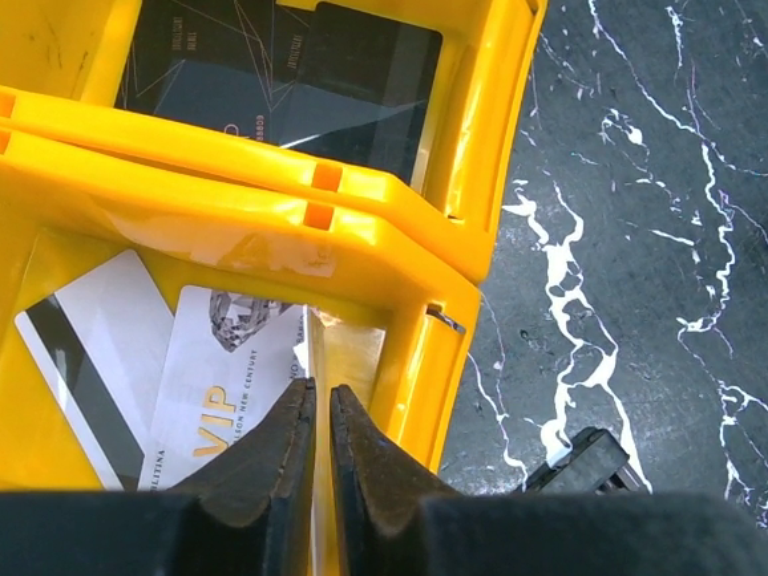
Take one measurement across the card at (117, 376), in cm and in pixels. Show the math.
Actual size ≈ 4.5 cm
Edges: (61, 408), (166, 350)
Apparent size = √((166 − 61)² + (408 − 350)²) = 120 px
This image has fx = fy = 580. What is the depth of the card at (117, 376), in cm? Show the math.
Distance = focal length × actual size / apparent size = 580 × 4.5 / 120 = 21.8 cm
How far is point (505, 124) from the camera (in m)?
0.196
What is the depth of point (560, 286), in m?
0.226
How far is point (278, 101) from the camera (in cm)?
23.0
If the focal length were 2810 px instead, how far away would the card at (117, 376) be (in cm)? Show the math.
Distance = focal length × actual size / apparent size = 2810 × 4.5 / 120 = 105.4 cm
